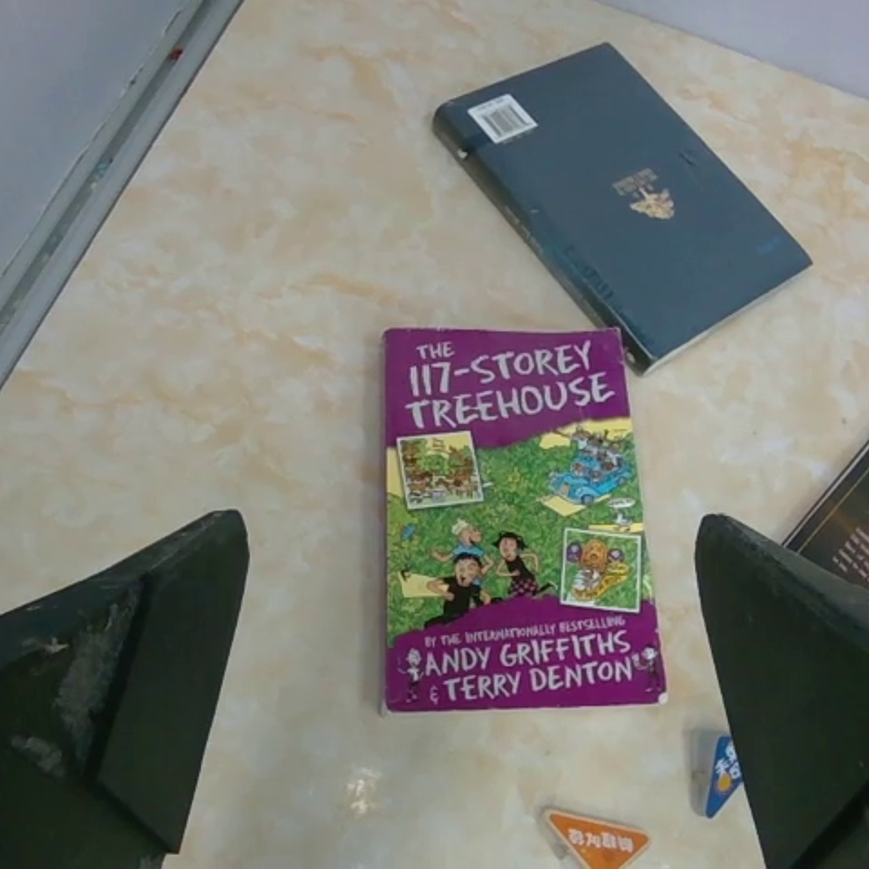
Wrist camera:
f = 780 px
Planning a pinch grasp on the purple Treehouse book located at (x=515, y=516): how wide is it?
126 mm
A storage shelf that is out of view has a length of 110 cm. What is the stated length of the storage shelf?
The stated length of the storage shelf is 110 cm.
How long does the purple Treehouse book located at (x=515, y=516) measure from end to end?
194 mm
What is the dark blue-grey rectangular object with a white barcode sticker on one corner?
A closed book
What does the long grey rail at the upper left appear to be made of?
It appears to be made of metal.
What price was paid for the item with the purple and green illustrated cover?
The price paid for it cannot be determined from the photo.
